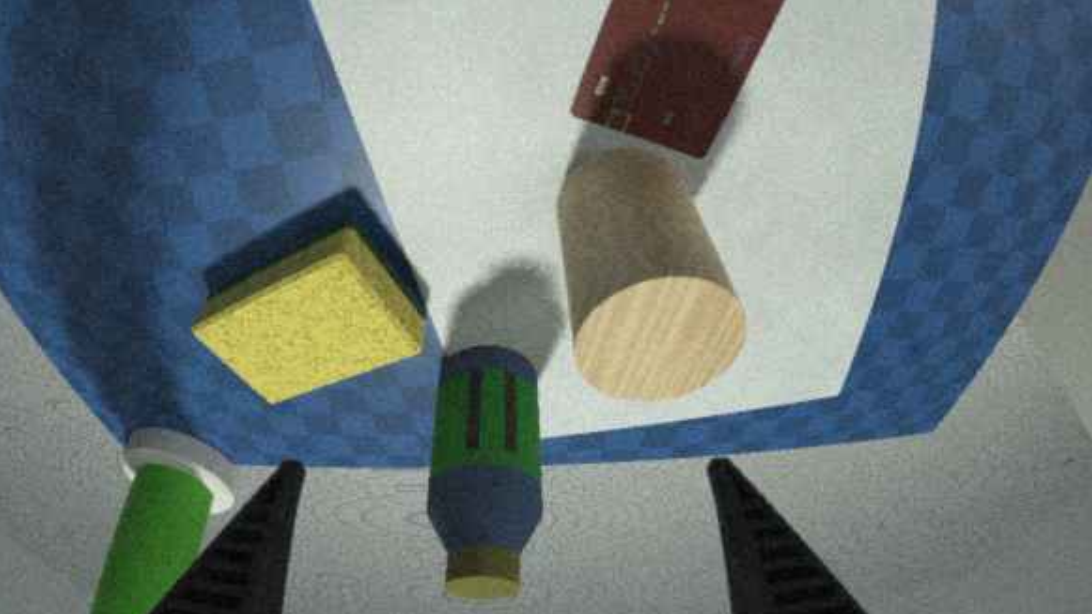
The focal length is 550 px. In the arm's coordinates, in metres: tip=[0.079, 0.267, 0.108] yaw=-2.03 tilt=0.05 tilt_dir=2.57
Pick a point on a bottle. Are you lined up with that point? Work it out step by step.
Bottle: at (485, 470)
Where the gripper would land: (505, 181)
Gap right in the image ≈ -0.008 m
Gap up in the image ≈ -0.087 m
Image right, in the arm's axes = (cos(yaw), sin(yaw)) = (cos(-2.03), sin(-2.03)) = (-0.443, -0.896)
Image up, in the arm's axes = (-sin(yaw), cos(yaw)) = (0.896, -0.443)
Move = gap right × image right + gap up × image up = -0.008 × (-0.443, -0.896) + (-0.087) × (0.896, -0.443) = (-0.074, 0.046) m
Goal = tip + move = (0.079, 0.267) + (-0.074, 0.046) = (0.005, 0.313) m
Distance to move = √((-0.074)² + 0.046²) = 0.087 m
Lined up (within 0.02 m)? 0.087 ≥ 0.02, so no
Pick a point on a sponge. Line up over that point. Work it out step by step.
Sponge: at (312, 316)
Where the gripper would land: (505, 181)
Gap right in the image ≈ -0.077 m
Gap up in the image ≈ -0.043 m
Image right, in the arm's axes = (cos(yaw), sin(yaw)) = (cos(-2.03), sin(-2.03)) = (-0.443, -0.896)
Image up, in the arm's axes = (-sin(yaw), cos(yaw)) = (0.896, -0.443)
Move = gap right × image right + gap up × image up = -0.077 × (-0.443, -0.896) + (-0.043) × (0.896, -0.443) = (-0.004, 0.088) m
Goal = tip + move = (0.079, 0.267) + (-0.004, 0.088) = (0.075, 0.355) m
Distance to move = √((-0.004)² + 0.088²) = 0.088 m
Lined up to begin with (within 0.02 m)? 0.088 ≥ 0.02, so no
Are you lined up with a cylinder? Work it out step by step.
Cylinder: at (643, 280)
Where the gripper would land: (505, 181)
Gap right in the image ≈ 0.035 m
Gap up in the image ≈ 0.013 m, ignoring height (the point only appears below the landing spot because of the viewpoint)
Image right, in the arm's axes = (cos(yaw), sin(yaw)) = (cos(-2.03), sin(-2.03)) = (-0.443, -0.896)
Image up, in the arm's axes = (-sin(yaw), cos(yaw)) = (0.896, -0.443)
Move = gap right × image right + gap up × image up = 0.035 × (-0.443, -0.896) + 0.013 × (0.896, -0.443) = (-0.004, -0.037) m
Goal = tip + move = (0.079, 0.267) + (-0.004, -0.037) = (0.075, 0.230) m
Distance to move = √((-0.004)² + (-0.037)²) = 0.037 m
Lined up (within 0.02 m)? 0.037 ≥ 0.02, so no
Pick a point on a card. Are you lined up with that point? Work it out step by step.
Card: at (685, 27)
Where the gripper would land: (505, 181)
Gap right in the image ≈ 0.058 m
Gap up in the image ≈ 0.062 m
Image right, in the arm's axes = (cos(yaw), sin(yaw)) = (cos(-2.03), sin(-2.03)) = (-0.443, -0.896)
Image up, in the arm's axes = (-sin(yaw), cos(yaw)) = (0.896, -0.443)
Move = gap right × image right + gap up × image up = 0.058 × (-0.443, -0.896) + 0.062 × (0.896, -0.443) = (0.030, -0.079) m
Goal = tip + move = (0.079, 0.267) + (0.030, -0.079) = (0.109, 0.188) m
Distance to move = √(0.030² + (-0.079)²) = 0.085 m
Lined up (within 0.02 m)? 0.085 ≥ 0.02, so no
